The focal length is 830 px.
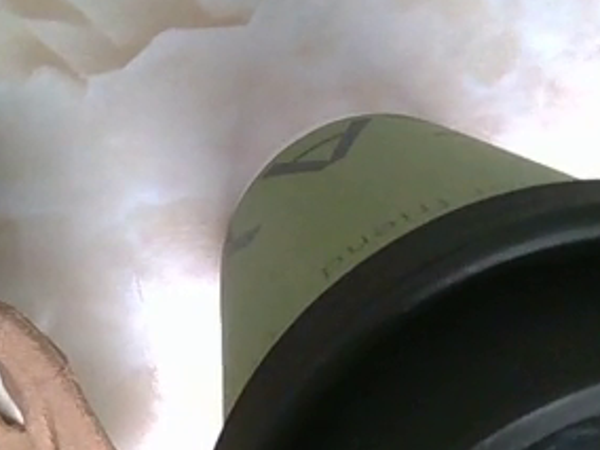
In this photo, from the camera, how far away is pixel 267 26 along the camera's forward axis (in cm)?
17.5

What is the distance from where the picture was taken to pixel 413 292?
3.07 inches

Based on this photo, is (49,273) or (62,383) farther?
(49,273)

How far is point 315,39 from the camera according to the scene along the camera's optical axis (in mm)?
178

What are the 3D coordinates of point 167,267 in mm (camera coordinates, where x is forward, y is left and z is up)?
(189, 29, -10)

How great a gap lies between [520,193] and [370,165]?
0.182 feet

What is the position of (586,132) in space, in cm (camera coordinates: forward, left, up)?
(19.5, -6.7, 2.1)

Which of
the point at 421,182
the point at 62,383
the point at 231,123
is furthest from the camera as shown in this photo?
the point at 231,123

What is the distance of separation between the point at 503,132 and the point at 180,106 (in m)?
0.07

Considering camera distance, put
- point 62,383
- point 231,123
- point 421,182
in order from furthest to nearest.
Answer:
point 231,123
point 62,383
point 421,182

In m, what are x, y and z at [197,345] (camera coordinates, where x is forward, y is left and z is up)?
(0.197, 0.024, -0.029)

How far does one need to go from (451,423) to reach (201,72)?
0.391 feet

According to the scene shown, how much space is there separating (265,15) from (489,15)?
0.157 ft

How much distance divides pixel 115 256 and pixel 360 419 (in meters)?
0.12

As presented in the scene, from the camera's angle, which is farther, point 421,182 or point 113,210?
point 113,210

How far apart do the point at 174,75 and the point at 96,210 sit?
3.3 cm

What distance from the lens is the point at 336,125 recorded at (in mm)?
180

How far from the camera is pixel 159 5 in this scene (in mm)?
171

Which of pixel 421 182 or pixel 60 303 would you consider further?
pixel 60 303

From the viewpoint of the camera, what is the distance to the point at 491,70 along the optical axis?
0.19m

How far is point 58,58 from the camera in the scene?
17.1cm

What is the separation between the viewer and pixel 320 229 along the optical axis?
121 millimetres

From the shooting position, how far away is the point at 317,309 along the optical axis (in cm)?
8.3
